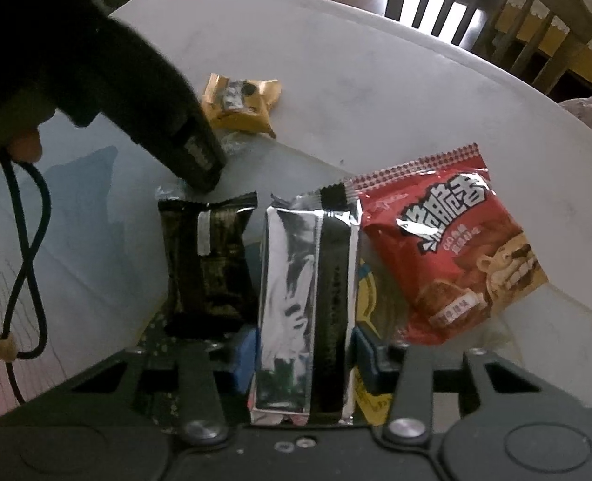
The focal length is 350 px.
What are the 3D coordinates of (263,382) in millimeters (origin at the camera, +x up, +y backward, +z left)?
(-53, -121, 12)

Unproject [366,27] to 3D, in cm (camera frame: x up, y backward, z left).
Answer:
(19.8, -27.3, -6.3)

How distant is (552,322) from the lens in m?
0.178

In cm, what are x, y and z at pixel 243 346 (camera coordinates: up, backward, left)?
(-3.3, -10.5, 1.7)

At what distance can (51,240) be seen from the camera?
0.676 ft

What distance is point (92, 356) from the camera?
0.178m

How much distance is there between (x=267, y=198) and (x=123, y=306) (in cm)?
11.2

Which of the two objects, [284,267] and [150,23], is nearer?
[284,267]

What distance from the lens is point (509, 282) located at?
153 millimetres

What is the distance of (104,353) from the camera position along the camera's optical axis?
18.0 centimetres

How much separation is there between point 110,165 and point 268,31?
179mm

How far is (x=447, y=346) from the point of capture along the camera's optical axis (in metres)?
0.177

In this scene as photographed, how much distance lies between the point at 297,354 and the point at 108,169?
19.4 cm

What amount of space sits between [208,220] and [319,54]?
178mm

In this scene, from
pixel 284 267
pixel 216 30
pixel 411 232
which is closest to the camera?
pixel 284 267

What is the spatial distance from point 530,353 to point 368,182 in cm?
15.0

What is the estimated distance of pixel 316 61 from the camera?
0.838 feet

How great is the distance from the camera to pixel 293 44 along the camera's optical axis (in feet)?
0.866

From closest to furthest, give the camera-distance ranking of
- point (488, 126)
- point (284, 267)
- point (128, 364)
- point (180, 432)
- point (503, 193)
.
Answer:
1. point (180, 432)
2. point (128, 364)
3. point (284, 267)
4. point (503, 193)
5. point (488, 126)

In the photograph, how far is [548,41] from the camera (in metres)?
1.045

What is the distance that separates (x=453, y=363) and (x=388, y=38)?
0.942ft

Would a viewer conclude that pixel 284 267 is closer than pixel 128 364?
No
